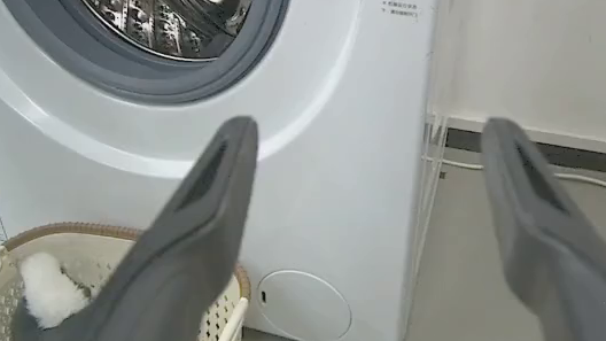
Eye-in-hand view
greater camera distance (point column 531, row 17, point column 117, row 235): point column 531, row 17
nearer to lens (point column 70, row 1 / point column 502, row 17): point column 70, row 1
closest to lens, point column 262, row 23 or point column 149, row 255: point column 149, row 255
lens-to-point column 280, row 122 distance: 549 millimetres
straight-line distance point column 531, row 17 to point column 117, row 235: 720 millimetres
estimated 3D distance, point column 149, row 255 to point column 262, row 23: 442 millimetres
